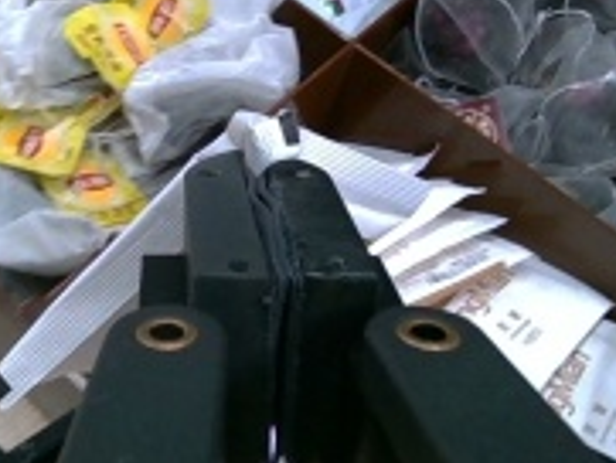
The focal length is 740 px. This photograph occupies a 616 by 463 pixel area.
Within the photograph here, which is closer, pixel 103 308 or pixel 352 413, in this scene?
pixel 352 413

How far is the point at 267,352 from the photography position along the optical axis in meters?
0.081

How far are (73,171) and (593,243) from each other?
140 mm

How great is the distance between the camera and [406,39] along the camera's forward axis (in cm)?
24.6

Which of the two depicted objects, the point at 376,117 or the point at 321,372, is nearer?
the point at 321,372

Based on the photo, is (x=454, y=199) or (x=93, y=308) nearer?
(x=93, y=308)

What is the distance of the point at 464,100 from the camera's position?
0.233 m

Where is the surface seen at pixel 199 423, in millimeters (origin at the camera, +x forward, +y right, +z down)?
(61, -9, 16)

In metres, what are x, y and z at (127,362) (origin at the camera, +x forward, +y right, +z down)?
(0.067, -0.017, 0.012)

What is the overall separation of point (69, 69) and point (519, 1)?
0.148 metres

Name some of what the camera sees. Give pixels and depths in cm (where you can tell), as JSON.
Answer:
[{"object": "mesh pyramid bags", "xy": [607, 93]}, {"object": "flat white sachet", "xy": [120, 287], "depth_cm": 12.9}, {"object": "yellow-tagged tea bags", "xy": [28, 42], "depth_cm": 18.2}]

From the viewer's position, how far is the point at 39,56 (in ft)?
0.604

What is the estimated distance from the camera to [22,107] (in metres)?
0.187

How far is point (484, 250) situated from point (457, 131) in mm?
34

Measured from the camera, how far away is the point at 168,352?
0.226 feet

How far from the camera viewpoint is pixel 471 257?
20.8 cm

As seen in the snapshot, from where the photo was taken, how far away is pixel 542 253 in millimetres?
222

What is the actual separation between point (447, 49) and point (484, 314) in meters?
0.088
